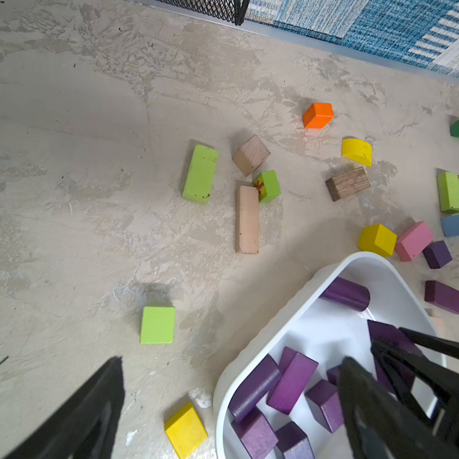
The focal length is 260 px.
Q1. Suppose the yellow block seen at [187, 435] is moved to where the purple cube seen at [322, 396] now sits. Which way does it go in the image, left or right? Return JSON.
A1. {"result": "right"}

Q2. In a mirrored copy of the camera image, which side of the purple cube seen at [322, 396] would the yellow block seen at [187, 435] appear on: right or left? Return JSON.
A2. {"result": "right"}

